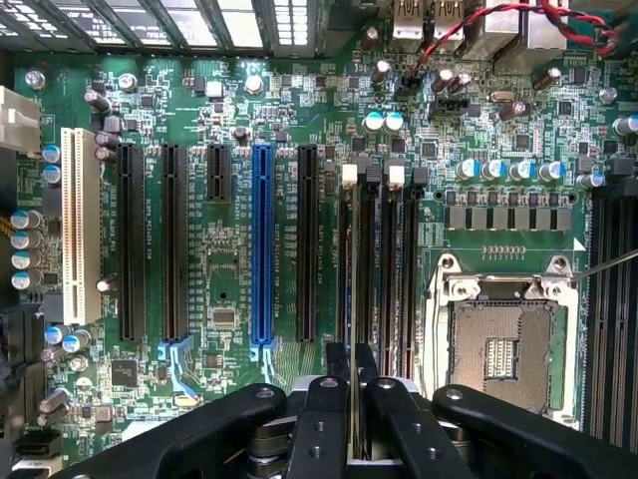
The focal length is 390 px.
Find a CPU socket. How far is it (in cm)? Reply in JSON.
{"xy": [499, 350], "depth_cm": 19.1}
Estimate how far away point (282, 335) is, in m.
0.19
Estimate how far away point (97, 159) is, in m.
0.18
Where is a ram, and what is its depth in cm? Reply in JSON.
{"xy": [353, 298], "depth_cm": 18.4}
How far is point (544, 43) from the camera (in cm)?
15.8
